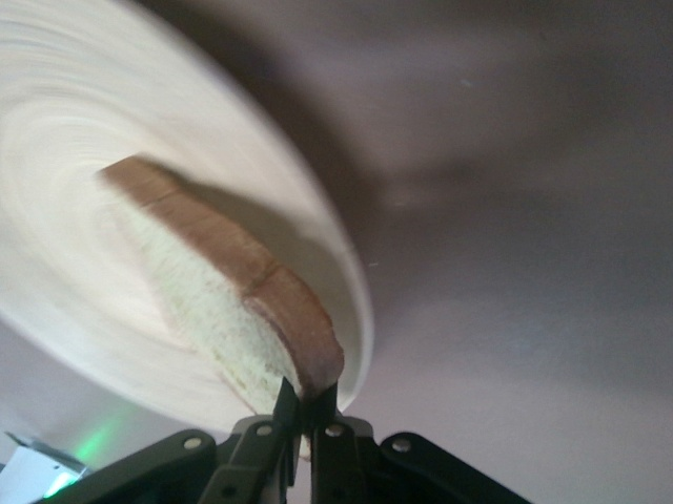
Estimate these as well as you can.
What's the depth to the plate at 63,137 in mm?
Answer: 206
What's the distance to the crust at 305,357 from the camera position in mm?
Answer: 138
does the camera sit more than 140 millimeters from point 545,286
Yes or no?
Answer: Yes.
